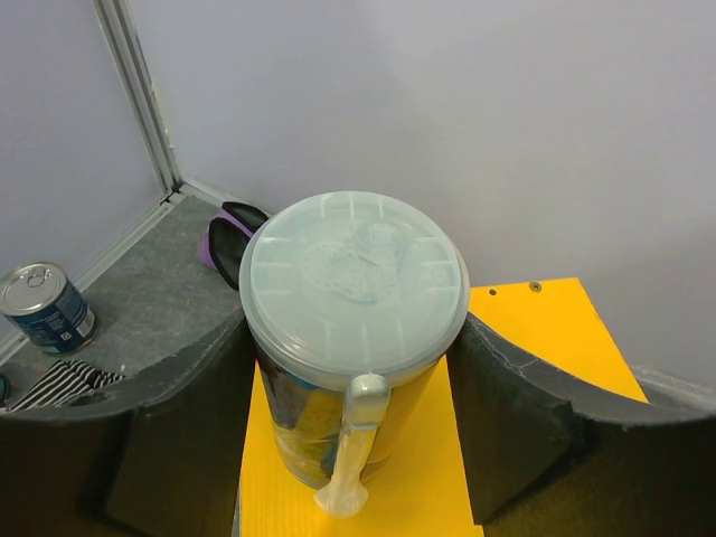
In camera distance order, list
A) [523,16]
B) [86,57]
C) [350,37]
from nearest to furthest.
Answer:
[523,16] < [350,37] < [86,57]

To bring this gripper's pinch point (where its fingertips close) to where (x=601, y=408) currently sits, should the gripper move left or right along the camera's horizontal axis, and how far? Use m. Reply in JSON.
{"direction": "right", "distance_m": 0.039}

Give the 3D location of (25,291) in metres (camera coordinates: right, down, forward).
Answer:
(-0.425, 0.027, 0.552)

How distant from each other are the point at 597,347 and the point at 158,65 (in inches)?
28.08

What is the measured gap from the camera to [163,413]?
72 mm

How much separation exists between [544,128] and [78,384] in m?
0.640

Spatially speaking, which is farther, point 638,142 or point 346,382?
point 638,142

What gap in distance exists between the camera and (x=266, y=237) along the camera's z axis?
0.127m

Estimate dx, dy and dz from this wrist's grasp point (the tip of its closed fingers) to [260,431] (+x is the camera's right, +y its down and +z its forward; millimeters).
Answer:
(-51, 70, 86)

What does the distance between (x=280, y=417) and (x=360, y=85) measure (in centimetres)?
46.3

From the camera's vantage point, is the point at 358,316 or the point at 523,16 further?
the point at 523,16

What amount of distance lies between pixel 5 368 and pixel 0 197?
23.6 cm

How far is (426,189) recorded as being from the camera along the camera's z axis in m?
0.585

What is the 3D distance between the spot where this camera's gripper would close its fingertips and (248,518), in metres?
0.130

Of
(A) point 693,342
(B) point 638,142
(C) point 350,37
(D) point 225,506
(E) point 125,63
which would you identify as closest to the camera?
(D) point 225,506

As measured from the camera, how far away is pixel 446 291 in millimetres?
121

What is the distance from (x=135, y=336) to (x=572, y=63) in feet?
2.128

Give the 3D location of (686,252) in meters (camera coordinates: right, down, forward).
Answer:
(0.370, -0.020, 0.487)

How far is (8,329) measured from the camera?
63.8 cm

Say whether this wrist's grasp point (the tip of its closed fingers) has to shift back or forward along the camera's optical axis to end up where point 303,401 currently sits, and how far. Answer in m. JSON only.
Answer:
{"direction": "back", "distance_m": 0.025}

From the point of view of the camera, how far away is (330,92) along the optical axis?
1.812ft

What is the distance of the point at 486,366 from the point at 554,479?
35mm

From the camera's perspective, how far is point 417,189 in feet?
1.944

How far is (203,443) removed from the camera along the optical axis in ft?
0.295

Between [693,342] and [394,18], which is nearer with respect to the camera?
[394,18]

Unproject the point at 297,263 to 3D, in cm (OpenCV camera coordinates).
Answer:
(-1.7, -0.2, 12.2)

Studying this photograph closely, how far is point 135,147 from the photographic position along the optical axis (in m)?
0.766
